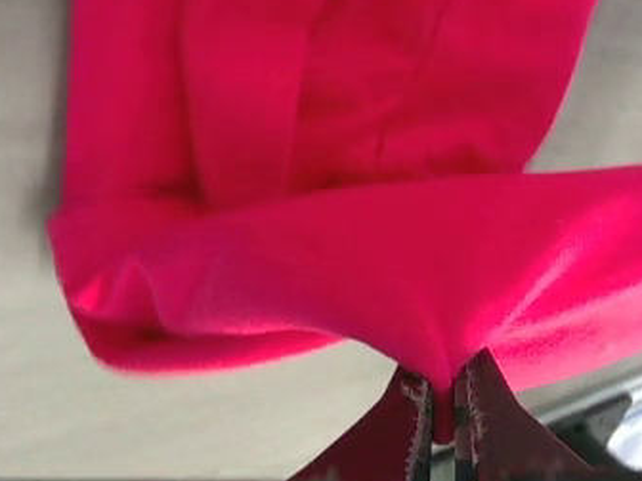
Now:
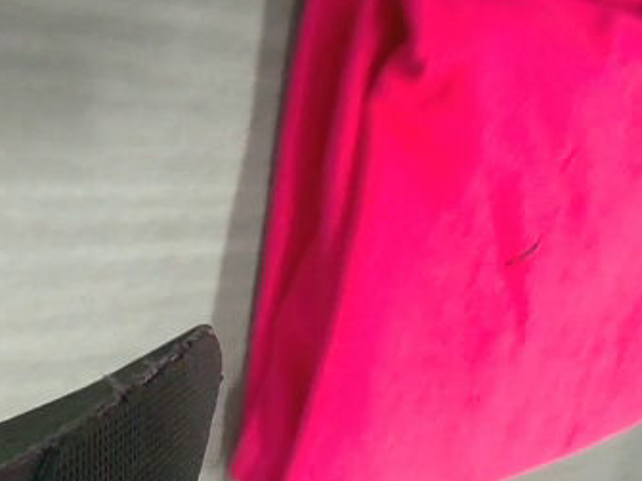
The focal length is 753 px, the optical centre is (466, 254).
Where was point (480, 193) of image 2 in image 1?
out of view
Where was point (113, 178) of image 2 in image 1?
out of view
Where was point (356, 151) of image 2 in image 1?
out of view
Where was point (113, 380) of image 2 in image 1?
on the gripper
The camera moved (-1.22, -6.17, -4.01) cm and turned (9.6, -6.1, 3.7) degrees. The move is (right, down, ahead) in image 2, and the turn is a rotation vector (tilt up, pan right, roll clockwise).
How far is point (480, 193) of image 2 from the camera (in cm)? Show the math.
In image 1: out of view, so can't triangulate
Depth ≈ 22.8 cm
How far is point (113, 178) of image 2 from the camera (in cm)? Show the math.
In image 1: out of view, so can't triangulate
Depth ≈ 19.7 cm
